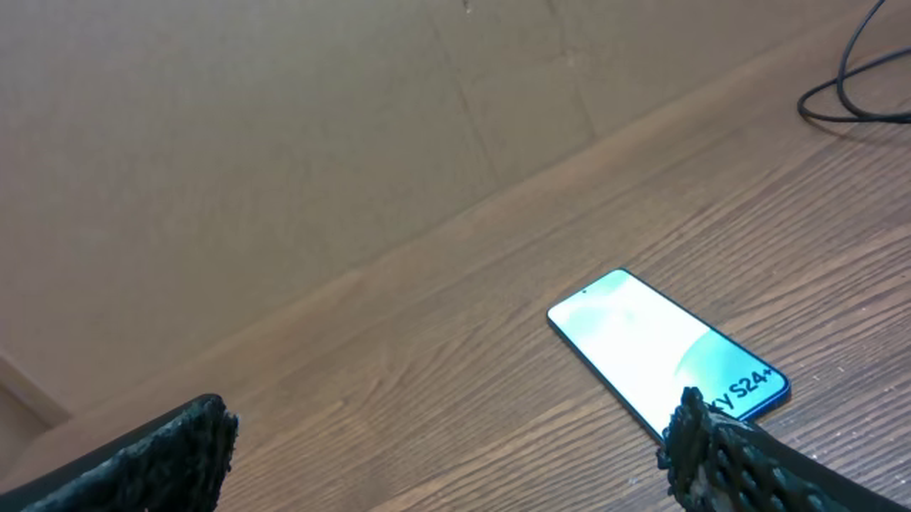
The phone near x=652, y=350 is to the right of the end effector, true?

yes

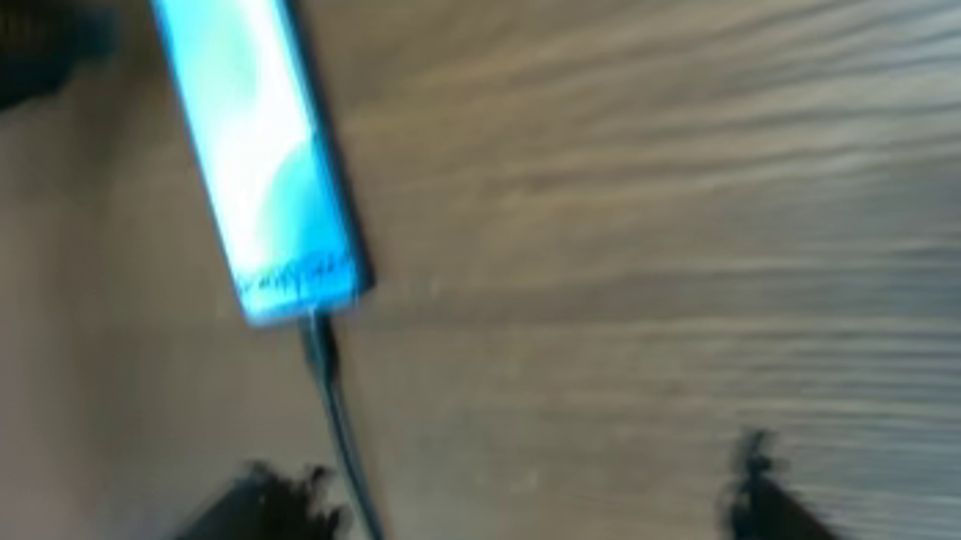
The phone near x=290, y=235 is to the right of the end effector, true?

no

